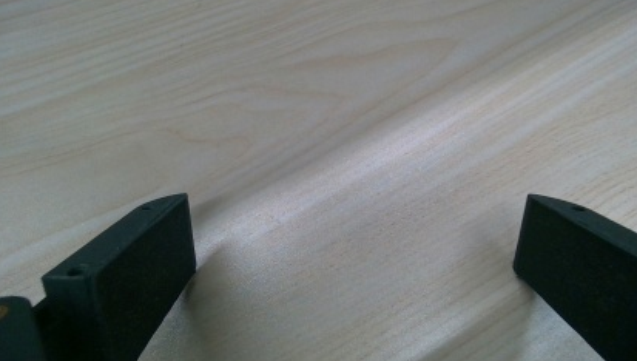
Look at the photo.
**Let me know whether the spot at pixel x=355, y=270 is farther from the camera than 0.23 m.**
No.

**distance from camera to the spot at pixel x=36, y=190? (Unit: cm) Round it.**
~15 cm.

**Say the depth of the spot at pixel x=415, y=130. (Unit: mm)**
~159 mm.

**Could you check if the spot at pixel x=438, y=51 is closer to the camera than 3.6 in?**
No.

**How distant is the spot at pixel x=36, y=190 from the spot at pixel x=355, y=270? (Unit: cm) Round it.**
~15 cm.

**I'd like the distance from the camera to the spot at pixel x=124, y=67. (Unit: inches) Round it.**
~7 in.

